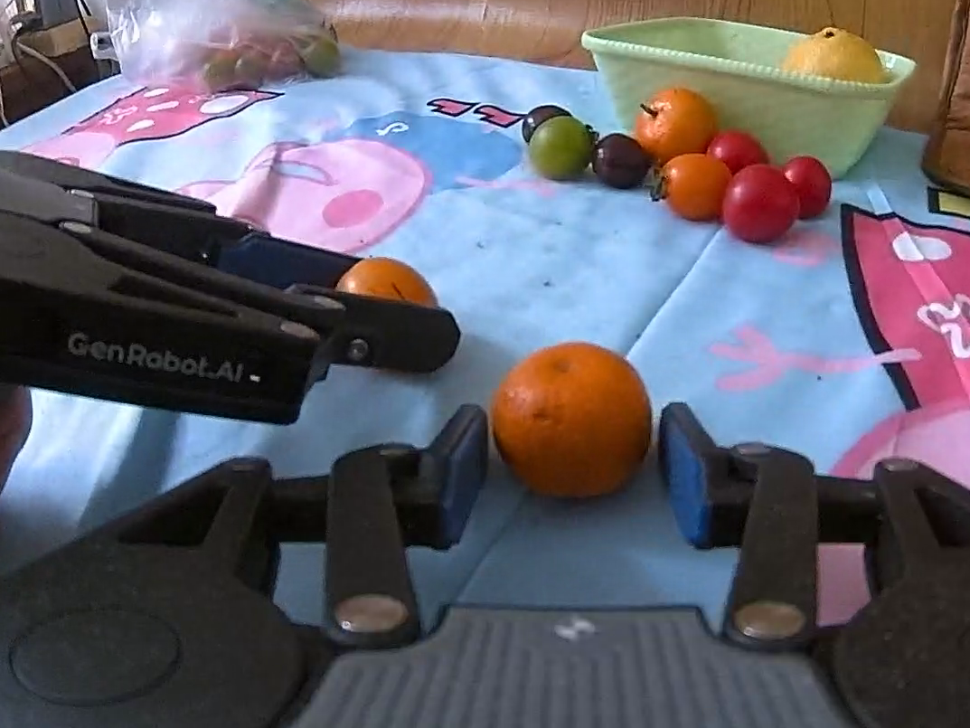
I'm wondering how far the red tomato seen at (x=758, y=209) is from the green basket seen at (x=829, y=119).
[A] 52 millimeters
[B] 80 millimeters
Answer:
B
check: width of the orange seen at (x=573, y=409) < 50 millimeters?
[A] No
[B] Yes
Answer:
B
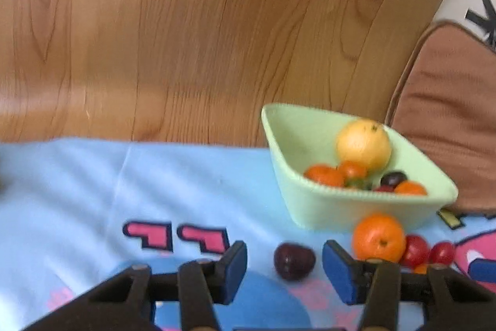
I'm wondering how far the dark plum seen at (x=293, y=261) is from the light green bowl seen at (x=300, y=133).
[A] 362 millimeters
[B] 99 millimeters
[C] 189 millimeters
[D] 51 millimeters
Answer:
C
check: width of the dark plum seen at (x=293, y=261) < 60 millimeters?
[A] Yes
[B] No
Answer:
A
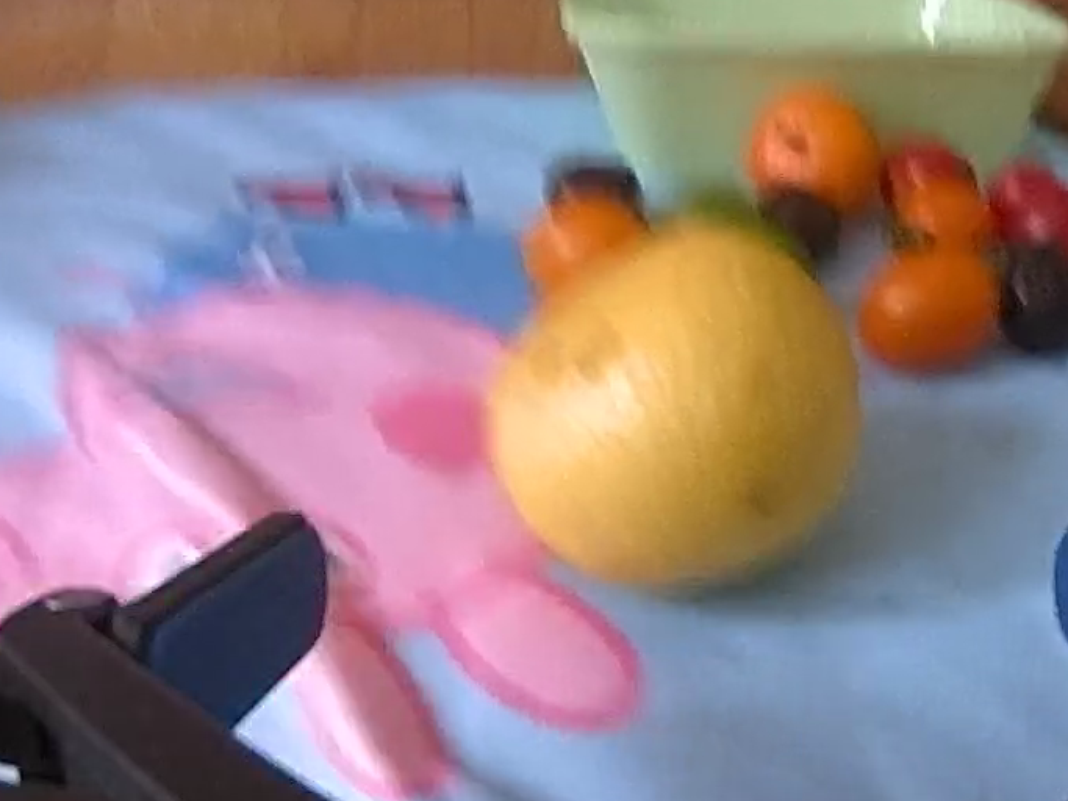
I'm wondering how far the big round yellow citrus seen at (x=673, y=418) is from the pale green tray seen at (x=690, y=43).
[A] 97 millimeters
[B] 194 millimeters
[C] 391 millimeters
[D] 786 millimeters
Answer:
B
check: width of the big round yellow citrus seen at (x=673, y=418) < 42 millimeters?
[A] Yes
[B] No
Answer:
B
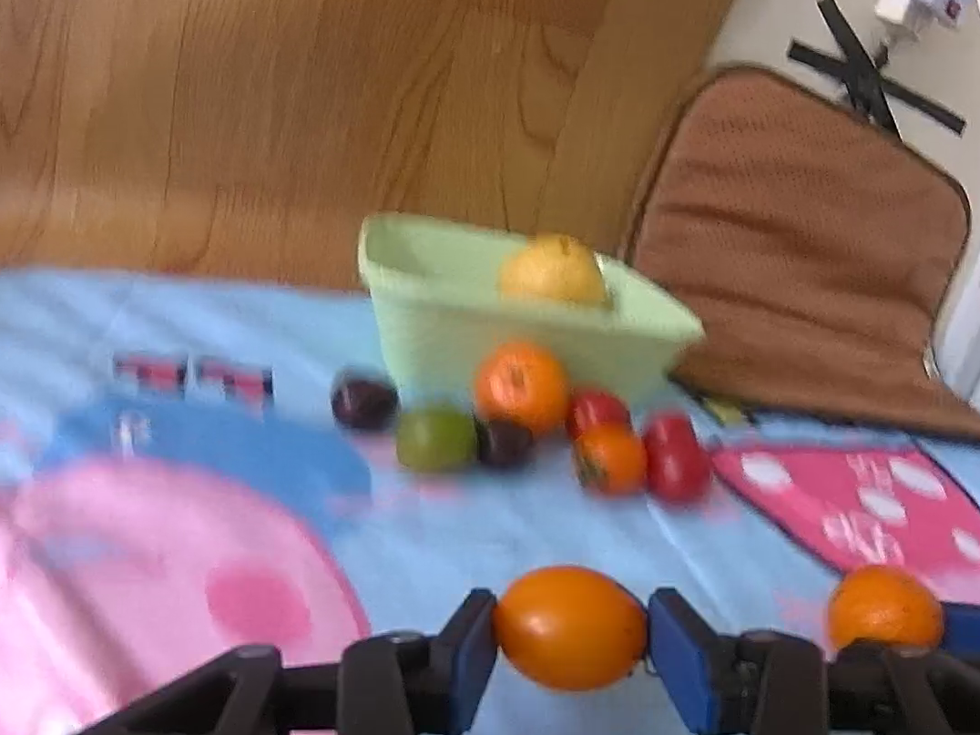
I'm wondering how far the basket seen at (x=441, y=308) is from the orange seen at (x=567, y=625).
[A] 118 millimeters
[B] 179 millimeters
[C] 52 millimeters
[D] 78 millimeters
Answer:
B
